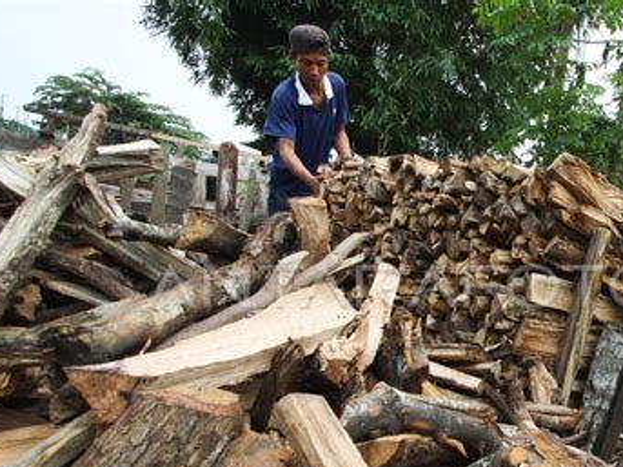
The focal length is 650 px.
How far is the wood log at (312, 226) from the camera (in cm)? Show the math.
Endpoints: (304, 196), (320, 260)
True span ≈ 27.3 cm
Span in pixels = √((320 - 304)² + (260 - 196)²) = 66 px
Distance = focal length × true span / span in pixels = 650 × 27.3 / 66 = 268.9 cm
